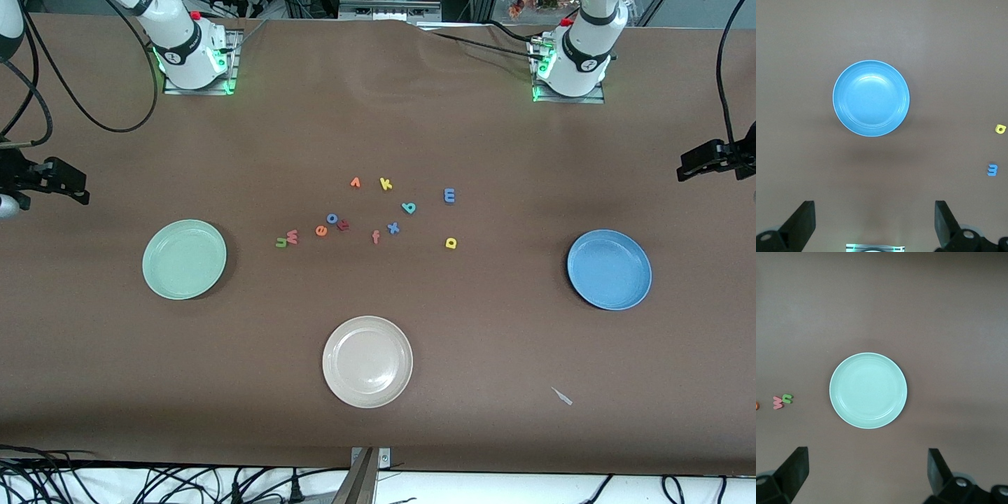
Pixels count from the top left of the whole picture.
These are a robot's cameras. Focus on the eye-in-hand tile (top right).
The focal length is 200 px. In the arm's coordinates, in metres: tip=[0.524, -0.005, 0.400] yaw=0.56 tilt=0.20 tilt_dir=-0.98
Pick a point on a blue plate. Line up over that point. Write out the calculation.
Blue plate: at (871, 97)
Where the gripper would land: (882, 109)
Offset right in the image: about -0.029 m
Offset up in the image: about 0.032 m
Image right, in the arm's axes = (cos(yaw), sin(yaw)) = (cos(0.56), sin(0.56)) = (0.847, 0.531)
Image up, in the arm's axes = (-sin(yaw), cos(yaw)) = (-0.531, 0.847)
Move = offset right * image right + offset up * image up = -0.029 * (0.847, 0.531) + 0.032 * (-0.531, 0.847) = (-0.042, 0.012) m
New position = tip + move = (0.524, -0.005) + (-0.042, 0.012) = (0.482, 0.007) m
Length of the move = sqrt((-0.042)^2 + 0.012^2) = 0.044 m
Lined up before moving (within 0.02 m)? 0.044 >= 0.02, so no
